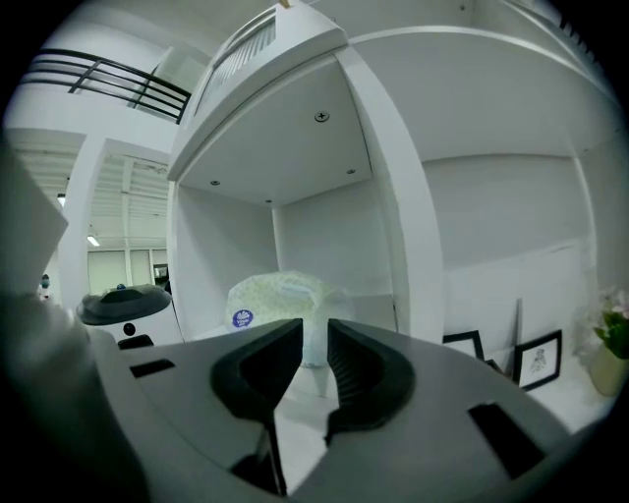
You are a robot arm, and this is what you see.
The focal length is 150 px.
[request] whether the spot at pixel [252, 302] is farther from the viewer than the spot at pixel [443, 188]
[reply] No.
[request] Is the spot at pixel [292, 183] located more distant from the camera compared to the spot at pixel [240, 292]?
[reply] Yes.
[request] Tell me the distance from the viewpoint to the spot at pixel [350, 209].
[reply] 29.1 centimetres.
